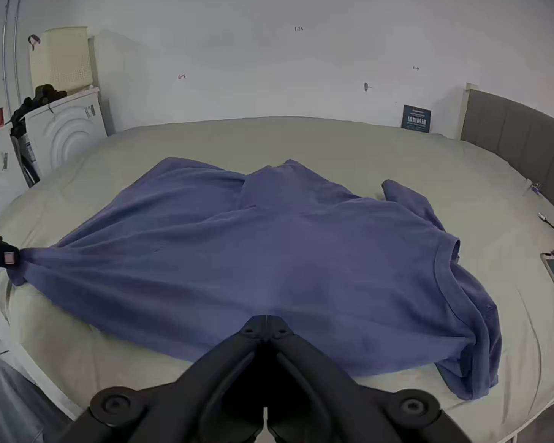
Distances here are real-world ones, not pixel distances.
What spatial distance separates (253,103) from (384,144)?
0.720 metres

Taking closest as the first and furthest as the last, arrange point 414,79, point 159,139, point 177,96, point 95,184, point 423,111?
point 95,184
point 159,139
point 414,79
point 423,111
point 177,96

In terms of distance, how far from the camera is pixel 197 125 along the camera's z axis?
908 mm

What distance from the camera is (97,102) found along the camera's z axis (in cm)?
89.8

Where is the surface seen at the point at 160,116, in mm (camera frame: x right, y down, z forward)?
(-703, -642, 1094)

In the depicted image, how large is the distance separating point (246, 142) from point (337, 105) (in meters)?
0.656

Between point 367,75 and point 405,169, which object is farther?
point 367,75

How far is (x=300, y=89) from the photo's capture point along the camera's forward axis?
948 millimetres

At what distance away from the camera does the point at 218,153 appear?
52.0 centimetres

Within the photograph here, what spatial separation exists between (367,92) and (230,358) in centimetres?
119.1

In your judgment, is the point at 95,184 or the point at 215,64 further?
the point at 215,64

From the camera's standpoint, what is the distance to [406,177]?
1.347ft

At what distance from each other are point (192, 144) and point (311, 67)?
2.351 ft

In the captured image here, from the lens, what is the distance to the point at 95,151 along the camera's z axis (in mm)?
744

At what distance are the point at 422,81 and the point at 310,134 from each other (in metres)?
0.797

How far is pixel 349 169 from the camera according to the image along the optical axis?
433 millimetres

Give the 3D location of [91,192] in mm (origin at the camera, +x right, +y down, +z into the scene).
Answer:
(-447, -72, 391)

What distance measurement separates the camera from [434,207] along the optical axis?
12.71 inches

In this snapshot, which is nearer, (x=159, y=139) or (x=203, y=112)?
(x=159, y=139)

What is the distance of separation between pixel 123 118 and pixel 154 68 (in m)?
0.429

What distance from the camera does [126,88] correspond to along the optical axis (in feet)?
3.215

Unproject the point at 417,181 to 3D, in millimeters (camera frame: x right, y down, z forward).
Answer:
(305, -87, 400)

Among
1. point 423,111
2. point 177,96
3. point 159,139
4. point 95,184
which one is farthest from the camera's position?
point 177,96
